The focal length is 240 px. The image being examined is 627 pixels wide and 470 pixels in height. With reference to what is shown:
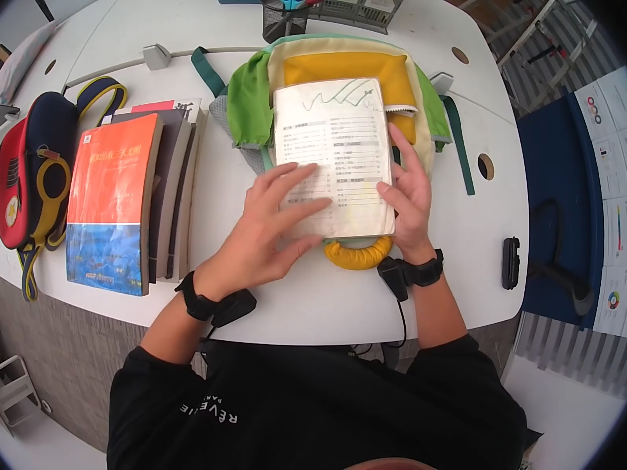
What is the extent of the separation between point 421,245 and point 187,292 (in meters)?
0.287

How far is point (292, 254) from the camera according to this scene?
261 millimetres

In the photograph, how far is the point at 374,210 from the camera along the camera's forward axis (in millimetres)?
288

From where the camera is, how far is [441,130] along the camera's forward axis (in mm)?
295

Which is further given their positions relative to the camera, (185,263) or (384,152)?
(185,263)

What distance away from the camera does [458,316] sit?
0.319 m

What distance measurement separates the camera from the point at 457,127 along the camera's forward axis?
1.264 feet

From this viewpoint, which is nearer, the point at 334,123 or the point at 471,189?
the point at 334,123

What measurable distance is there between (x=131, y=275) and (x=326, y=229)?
234mm

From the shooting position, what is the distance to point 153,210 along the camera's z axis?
0.744 feet

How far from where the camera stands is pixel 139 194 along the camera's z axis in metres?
0.199

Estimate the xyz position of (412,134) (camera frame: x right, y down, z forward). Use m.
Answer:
(0.145, -0.144, 0.305)

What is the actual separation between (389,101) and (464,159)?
234 mm

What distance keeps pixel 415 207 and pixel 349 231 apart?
0.085m

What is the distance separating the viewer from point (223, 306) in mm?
271

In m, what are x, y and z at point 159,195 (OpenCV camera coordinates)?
(-0.173, -0.045, 0.228)

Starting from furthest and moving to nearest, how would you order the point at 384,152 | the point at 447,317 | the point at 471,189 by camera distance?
the point at 471,189
the point at 447,317
the point at 384,152

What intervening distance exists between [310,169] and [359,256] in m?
0.135

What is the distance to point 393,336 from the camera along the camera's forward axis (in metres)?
0.357

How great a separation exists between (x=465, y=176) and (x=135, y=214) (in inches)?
20.87

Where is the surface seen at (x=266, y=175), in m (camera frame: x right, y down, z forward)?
(-0.052, -0.066, 0.257)

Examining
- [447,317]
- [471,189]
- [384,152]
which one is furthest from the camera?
[471,189]

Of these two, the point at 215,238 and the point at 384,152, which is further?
the point at 215,238
